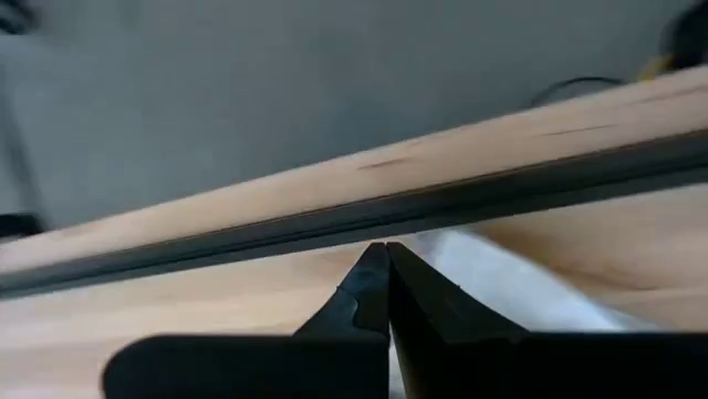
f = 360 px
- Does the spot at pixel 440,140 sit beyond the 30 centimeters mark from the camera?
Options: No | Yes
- No
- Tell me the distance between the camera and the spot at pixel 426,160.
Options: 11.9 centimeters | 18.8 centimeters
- 18.8 centimeters
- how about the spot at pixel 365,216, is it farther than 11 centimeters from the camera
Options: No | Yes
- Yes
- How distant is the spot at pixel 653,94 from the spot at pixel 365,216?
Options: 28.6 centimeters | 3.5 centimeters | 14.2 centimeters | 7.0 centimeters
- 14.2 centimeters
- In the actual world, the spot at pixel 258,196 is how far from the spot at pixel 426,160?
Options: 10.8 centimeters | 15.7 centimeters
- 10.8 centimeters
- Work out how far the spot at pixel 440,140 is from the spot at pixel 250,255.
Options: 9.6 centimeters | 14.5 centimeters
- 14.5 centimeters
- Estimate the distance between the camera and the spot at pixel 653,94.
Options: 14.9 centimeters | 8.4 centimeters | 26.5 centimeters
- 14.9 centimeters
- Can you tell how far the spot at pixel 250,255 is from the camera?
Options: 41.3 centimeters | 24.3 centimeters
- 24.3 centimeters
